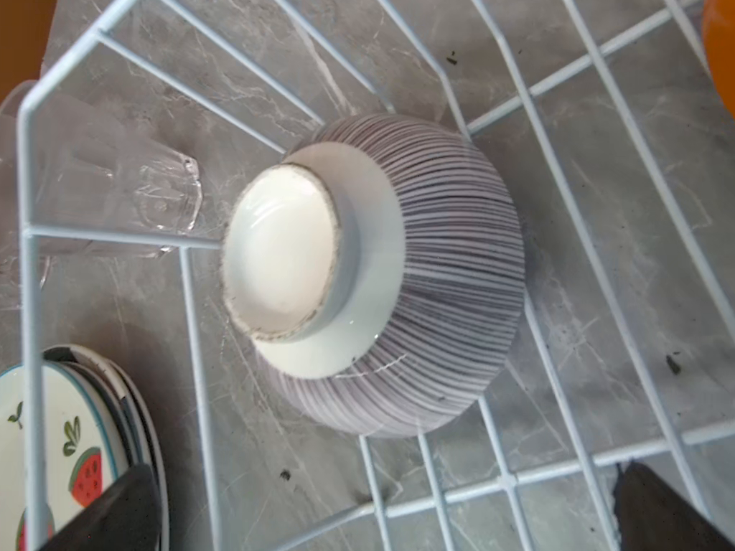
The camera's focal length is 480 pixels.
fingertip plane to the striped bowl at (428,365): 4.5 cm
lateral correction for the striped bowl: Right
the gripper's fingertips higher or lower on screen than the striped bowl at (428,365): Lower
